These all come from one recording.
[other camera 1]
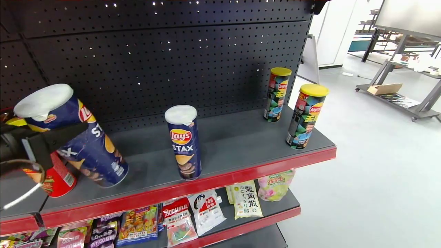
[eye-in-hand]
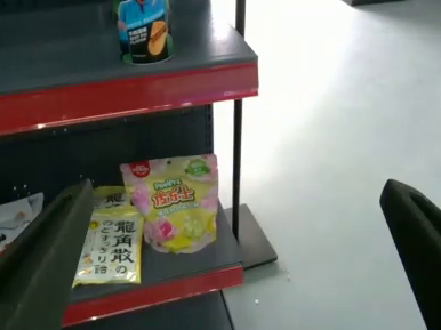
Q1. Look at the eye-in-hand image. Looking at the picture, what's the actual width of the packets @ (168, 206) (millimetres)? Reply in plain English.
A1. The packets @ (168, 206) has a width of 149 mm.

